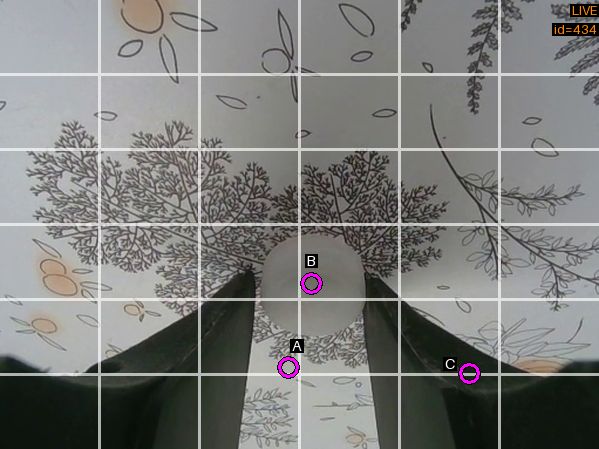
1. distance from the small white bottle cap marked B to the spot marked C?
7cm
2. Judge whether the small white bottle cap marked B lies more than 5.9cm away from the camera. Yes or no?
yes
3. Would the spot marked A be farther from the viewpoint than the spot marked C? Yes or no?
yes
